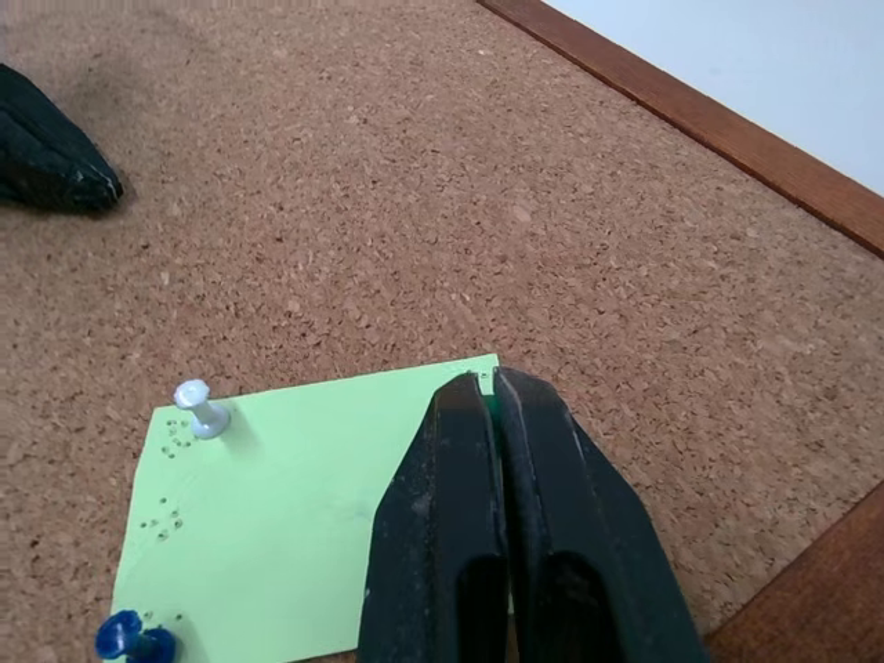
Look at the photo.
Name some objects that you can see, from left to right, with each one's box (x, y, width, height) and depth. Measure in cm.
- cork board: [0, 0, 884, 663]; 15.3 cm
- green paper note: [113, 355, 384, 308]; 9.8 cm
- white push pin: [174, 380, 57, 59]; 10.9 cm

